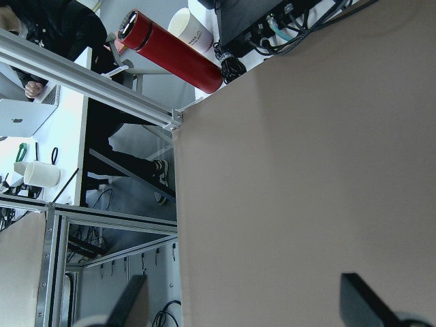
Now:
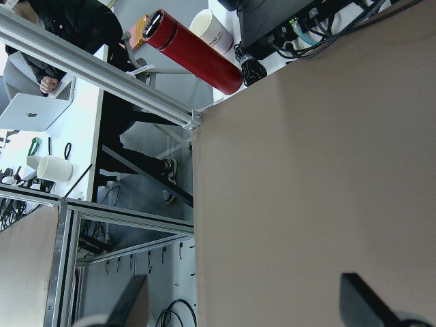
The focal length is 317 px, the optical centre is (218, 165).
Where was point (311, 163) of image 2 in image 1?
[288, 159]
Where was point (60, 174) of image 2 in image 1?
[47, 179]
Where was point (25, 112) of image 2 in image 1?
[10, 118]
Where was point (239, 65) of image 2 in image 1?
[219, 63]
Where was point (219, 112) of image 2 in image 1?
[198, 111]
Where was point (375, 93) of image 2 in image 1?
[347, 87]
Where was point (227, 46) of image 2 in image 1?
[207, 45]
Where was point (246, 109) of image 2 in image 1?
[225, 107]
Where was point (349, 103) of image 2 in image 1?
[322, 97]
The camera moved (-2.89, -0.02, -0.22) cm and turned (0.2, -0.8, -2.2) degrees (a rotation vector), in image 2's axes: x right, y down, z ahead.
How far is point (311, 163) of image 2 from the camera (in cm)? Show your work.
In image 1: (288, 159)
Lens distortion: small
Corrected for the turn = (288, 159) rotated by (-0.2, 0.8, 2.2) degrees = (293, 163)
Disparity in x = 293 - 311 = -18 px
Pixels from centre = 293 - 218 = 75 px
Depth = (focal length * move right - pixels from centre * move ahead) / disparity = (317 * (-2.89) - 75 * (-0.22)) / (-18) = (-916.13 - (-16.5)) / (-18) = -899.63 / (-18) = 50.0 cm
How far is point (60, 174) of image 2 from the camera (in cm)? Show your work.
In image 1: (47, 179)
Lens distortion: small
Corrected for the turn = (47, 179) rotated by (-0.2, 0.8, 2.2) degrees = (52, 174)
Disparity in x = 52 - 60 = -8 px, too small to triangulate
Depth by eye ~ 129.9 cm
